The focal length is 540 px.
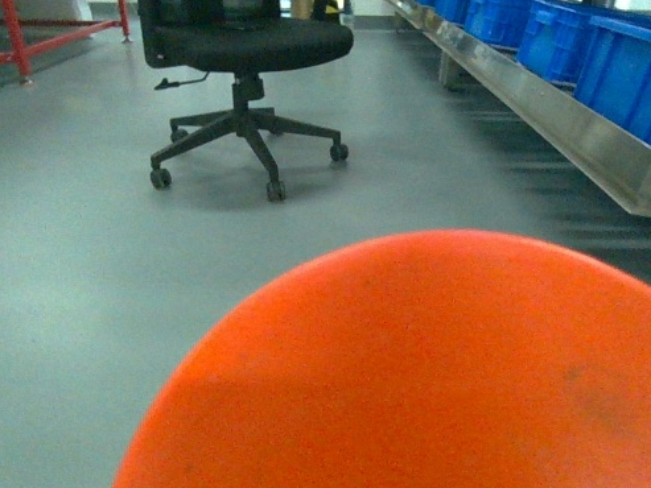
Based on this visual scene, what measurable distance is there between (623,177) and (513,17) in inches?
35.64

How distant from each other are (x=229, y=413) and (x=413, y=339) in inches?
1.18

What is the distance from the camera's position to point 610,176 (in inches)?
35.84

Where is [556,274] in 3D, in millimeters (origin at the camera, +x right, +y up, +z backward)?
(38, -5, -87)

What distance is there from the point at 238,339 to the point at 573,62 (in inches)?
52.83

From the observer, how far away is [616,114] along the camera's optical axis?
0.95 m

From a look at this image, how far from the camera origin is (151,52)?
1.45m

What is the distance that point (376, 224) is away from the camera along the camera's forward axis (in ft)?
4.56

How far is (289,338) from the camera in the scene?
0.08 meters

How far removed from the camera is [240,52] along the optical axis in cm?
131.7

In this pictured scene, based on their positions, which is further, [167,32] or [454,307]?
[167,32]

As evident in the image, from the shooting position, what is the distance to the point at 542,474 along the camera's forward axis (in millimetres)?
69

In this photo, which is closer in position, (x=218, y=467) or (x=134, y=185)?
(x=218, y=467)

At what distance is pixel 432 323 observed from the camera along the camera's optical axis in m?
0.08

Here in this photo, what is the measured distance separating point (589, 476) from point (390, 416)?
0.088 feet

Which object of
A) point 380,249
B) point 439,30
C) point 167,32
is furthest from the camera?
point 439,30

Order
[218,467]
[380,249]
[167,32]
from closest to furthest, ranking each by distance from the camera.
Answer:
[218,467] < [380,249] < [167,32]

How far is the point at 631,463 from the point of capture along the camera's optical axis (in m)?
0.07

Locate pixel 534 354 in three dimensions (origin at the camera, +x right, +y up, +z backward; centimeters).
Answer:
(3.1, -1.6, -7.8)

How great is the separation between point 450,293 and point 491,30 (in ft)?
5.68

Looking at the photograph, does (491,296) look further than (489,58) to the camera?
No

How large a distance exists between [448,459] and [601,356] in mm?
28

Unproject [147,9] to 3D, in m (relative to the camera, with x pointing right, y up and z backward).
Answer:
(-0.465, 0.613, -1.384)
